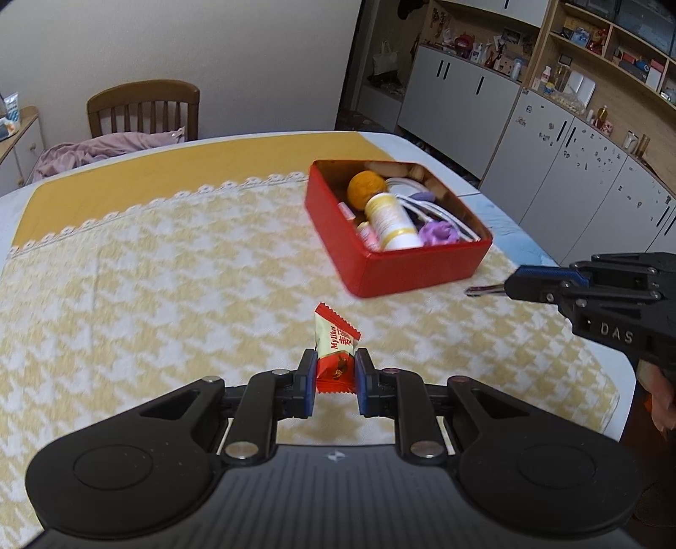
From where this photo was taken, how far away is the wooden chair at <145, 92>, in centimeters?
The wooden chair at <145, 92> appears at a camera distance of 78.4 cm.
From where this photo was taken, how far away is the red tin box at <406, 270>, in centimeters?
The red tin box at <406, 270> appears at a camera distance of 31.7 cm.
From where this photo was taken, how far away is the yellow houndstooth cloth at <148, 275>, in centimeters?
The yellow houndstooth cloth at <148, 275> appears at a camera distance of 29.4 cm.
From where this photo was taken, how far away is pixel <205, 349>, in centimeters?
Pixel <205, 349> appears at a camera distance of 25.5 cm.
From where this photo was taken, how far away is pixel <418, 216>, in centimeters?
Pixel <418, 216> appears at a camera distance of 38.9 cm.
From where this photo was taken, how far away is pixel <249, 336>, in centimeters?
Pixel <249, 336> appears at a camera distance of 27.4 cm.
